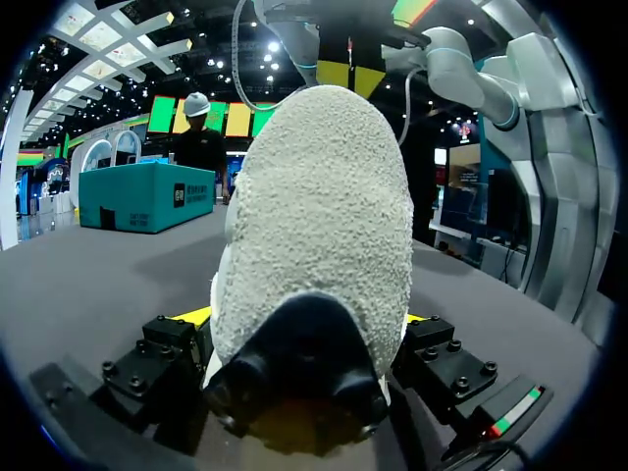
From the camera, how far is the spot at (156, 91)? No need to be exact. 362 centimeters.
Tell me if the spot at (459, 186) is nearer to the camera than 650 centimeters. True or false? True.
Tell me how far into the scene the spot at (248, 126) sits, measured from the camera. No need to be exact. 506 centimeters.
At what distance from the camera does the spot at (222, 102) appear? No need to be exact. 465 centimeters.
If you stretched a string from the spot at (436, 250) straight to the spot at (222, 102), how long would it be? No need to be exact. 630 centimeters.
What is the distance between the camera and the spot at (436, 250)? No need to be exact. 41 centimeters.
